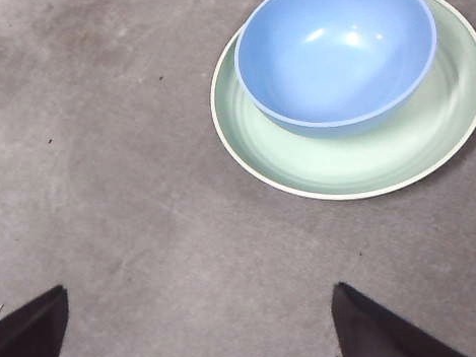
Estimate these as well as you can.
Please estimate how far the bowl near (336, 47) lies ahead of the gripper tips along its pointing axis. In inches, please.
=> That'd be 12.1 inches.
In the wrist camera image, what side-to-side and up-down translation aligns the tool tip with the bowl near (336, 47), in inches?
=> Shift it 4.6 inches right and 1.7 inches up.
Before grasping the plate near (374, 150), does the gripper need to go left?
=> no
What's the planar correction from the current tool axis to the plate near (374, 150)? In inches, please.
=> Go 5.1 inches right and 1.0 inches down.
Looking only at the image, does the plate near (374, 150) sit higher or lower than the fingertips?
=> In the image, the plate near (374, 150) appears higher than the fingertips.
